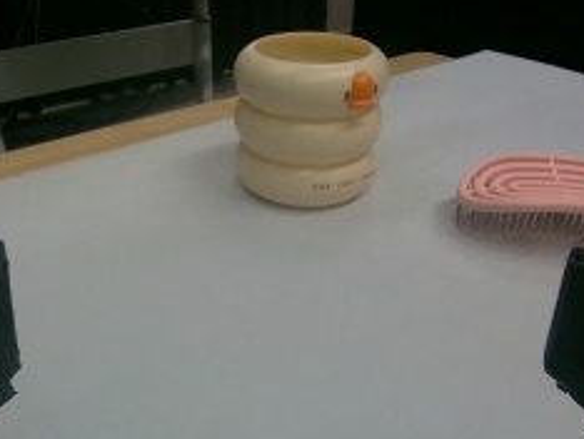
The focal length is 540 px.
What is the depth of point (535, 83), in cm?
58.3
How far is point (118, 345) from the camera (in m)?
0.27
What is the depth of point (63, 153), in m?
0.51
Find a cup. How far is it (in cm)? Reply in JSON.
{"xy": [308, 118], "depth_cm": 33.8}
